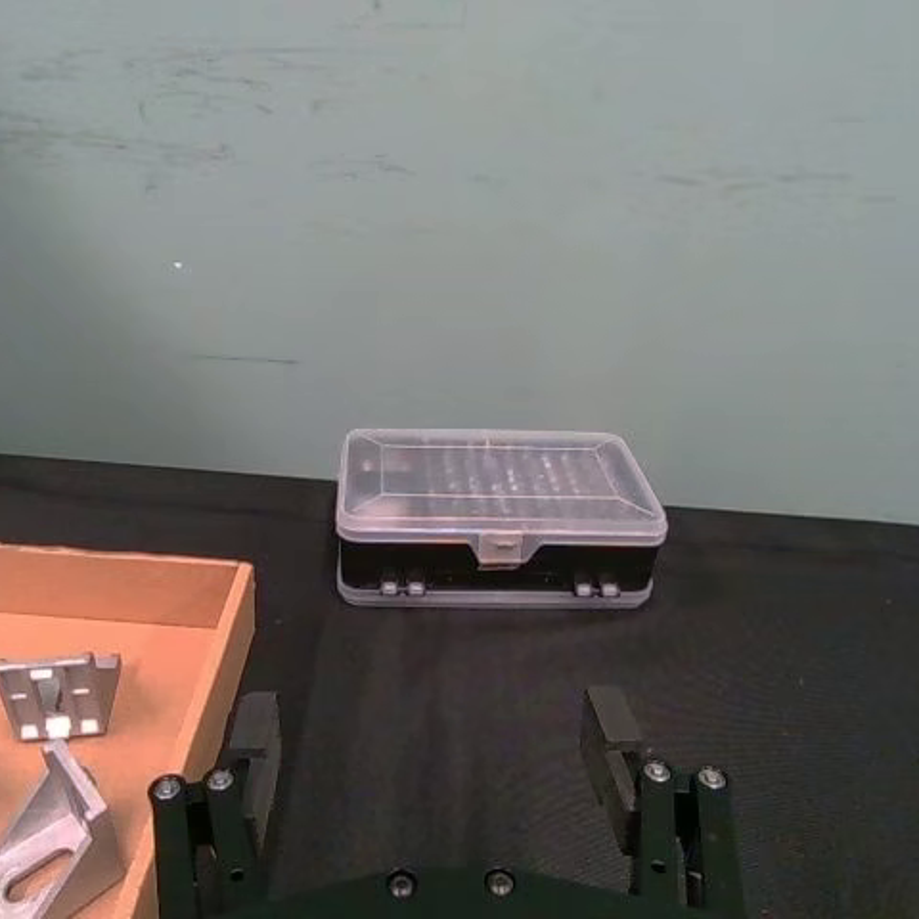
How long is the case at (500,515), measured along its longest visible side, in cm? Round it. Looks like 16 cm.
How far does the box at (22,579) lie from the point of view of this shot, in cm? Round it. Close to 35 cm.
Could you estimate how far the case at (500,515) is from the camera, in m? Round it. It's roughly 0.36 m from the lens.
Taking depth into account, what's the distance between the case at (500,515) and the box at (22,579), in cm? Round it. Best guess: 22 cm.
